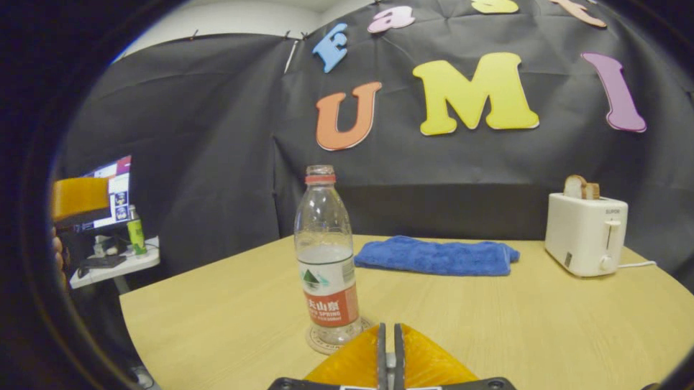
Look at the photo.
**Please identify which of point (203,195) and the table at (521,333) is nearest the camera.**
The table at (521,333) is closer.

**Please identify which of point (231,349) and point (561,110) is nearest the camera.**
Point (231,349) is closer.

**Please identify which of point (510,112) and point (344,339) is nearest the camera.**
Point (344,339) is closer.

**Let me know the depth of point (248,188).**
The depth is 40.2 in.

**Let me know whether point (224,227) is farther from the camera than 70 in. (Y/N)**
N

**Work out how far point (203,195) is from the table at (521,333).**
Estimated: 51.2 in.

